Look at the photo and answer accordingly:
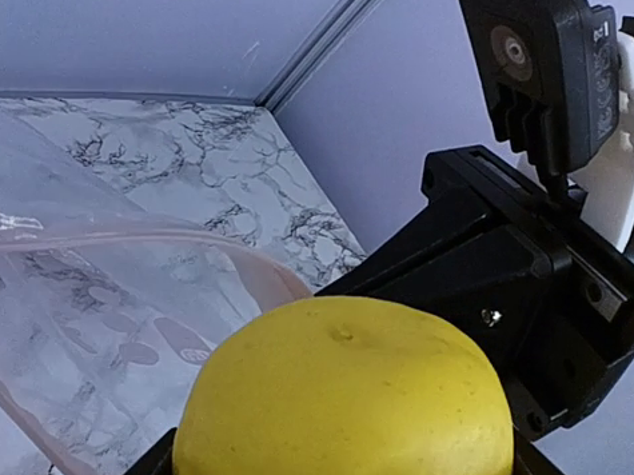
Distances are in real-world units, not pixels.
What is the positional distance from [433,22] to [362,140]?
206mm

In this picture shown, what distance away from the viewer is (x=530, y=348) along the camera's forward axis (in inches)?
5.31

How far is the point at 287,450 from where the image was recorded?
6.3 cm

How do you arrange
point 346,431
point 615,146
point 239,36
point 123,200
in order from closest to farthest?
point 346,431
point 615,146
point 123,200
point 239,36

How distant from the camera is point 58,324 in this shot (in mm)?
304

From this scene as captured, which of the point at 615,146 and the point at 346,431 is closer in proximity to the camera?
the point at 346,431

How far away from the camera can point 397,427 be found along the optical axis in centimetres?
6.3

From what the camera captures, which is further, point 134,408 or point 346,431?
point 134,408

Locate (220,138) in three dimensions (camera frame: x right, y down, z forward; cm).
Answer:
(-12.8, -13.1, 57.9)

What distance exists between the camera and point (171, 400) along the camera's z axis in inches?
13.10

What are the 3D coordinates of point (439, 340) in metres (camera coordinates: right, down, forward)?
(0.022, 0.019, 0.079)

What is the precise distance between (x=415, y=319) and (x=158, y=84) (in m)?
0.56

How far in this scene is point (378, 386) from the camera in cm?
6.8

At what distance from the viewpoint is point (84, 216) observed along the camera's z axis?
368mm

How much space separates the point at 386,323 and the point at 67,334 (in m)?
0.31

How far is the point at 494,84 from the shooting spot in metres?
0.11

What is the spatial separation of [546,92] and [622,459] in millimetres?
680

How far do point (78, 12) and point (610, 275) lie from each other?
19.21 inches

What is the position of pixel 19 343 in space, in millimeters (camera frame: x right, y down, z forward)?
(-217, 79, 274)

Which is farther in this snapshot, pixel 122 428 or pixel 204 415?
pixel 122 428

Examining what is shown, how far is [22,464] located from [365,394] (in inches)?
11.30

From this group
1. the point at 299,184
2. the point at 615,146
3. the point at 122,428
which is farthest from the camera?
the point at 299,184

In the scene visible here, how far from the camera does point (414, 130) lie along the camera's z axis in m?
0.61
